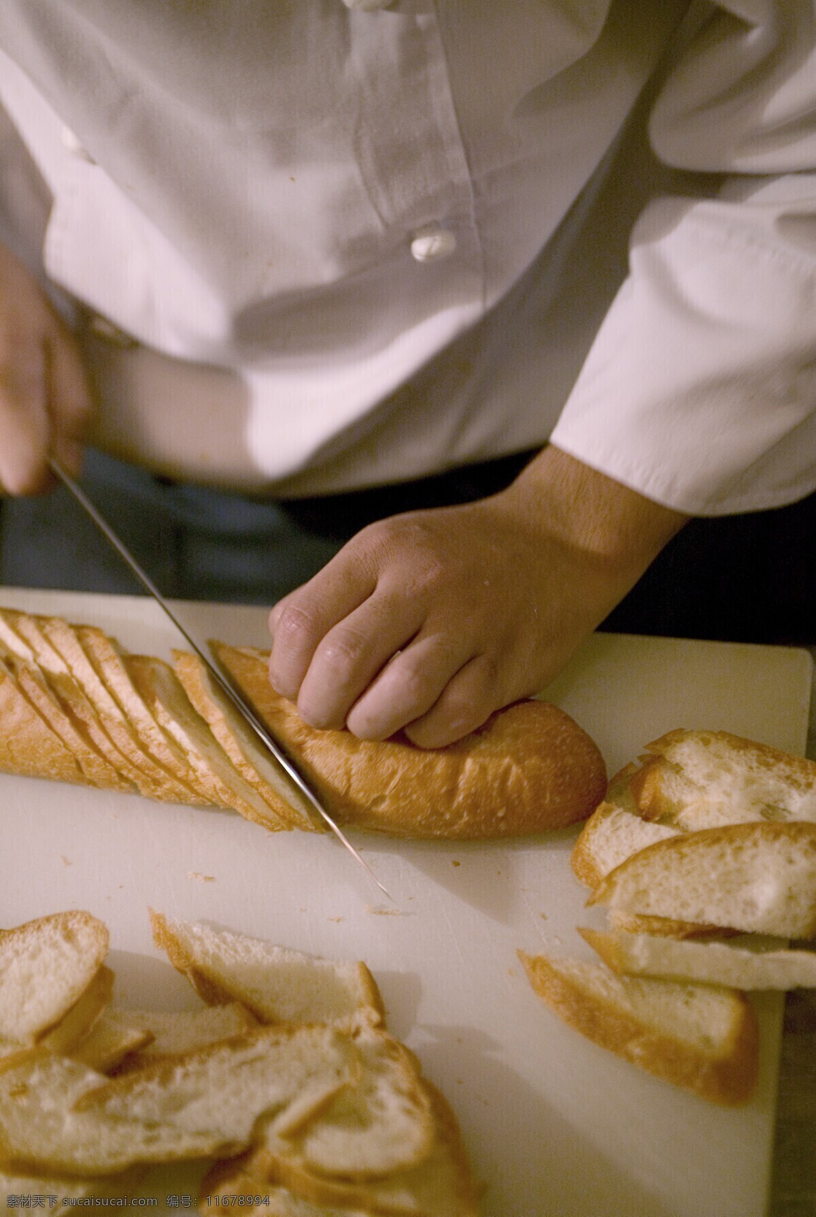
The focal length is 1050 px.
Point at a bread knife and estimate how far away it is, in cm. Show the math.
Location: (212, 668)
Endpoints: (52, 456), (391, 898)
Span in the image = sqrt((391 - 52)^2 + (898 - 456)^2) = 557 px
True span: about 21.5 cm
Depth = focal length * true span / span in the image = 1050 * 21.5 / 557 = 40.5 cm
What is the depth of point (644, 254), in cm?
39.1
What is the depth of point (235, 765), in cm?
39.5
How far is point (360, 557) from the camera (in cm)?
38.8
